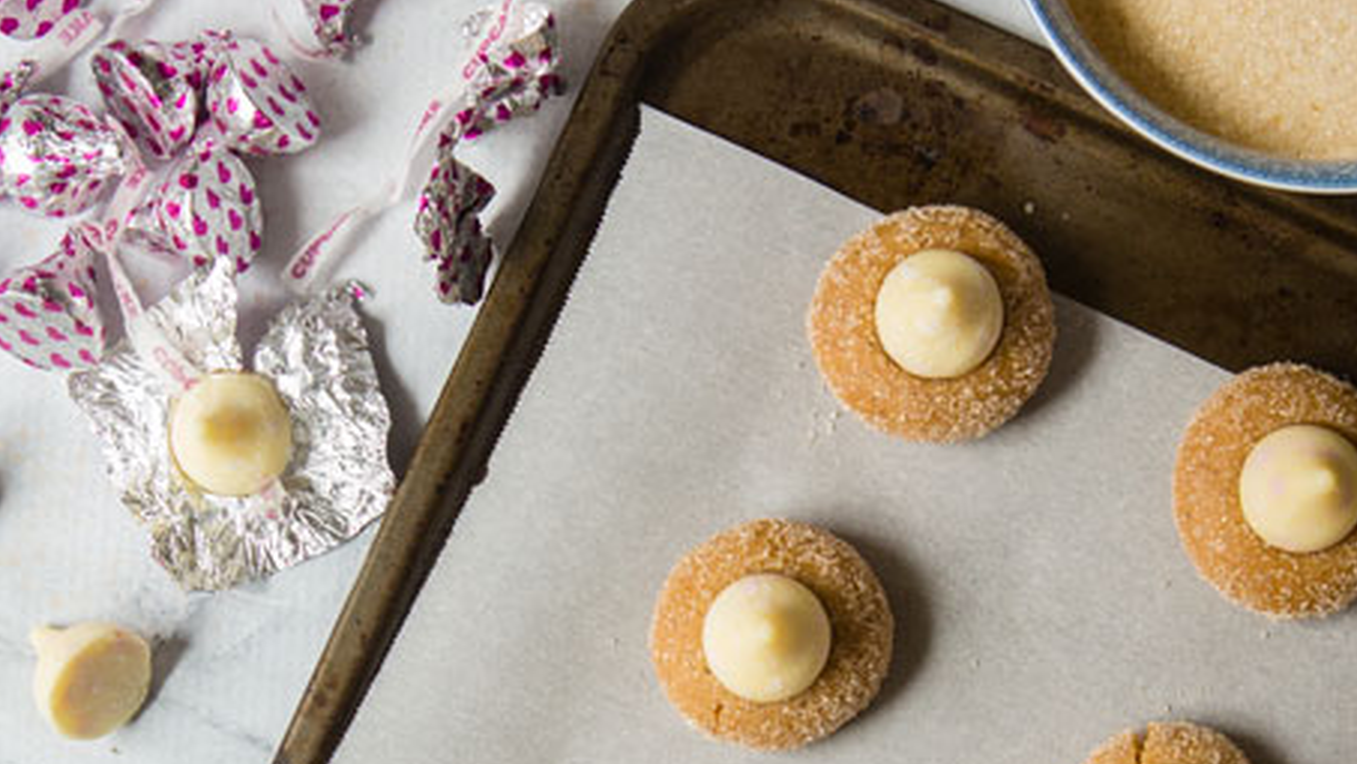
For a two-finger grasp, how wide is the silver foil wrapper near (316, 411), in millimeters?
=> 54 millimeters or so.
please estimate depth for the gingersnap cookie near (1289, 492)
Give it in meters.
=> 0.446 meters or so.
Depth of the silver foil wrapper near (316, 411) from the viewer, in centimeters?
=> Maybe 47.8 centimeters.
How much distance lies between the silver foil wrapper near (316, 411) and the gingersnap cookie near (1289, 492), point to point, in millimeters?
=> Roughly 169 millimeters in a straight line.
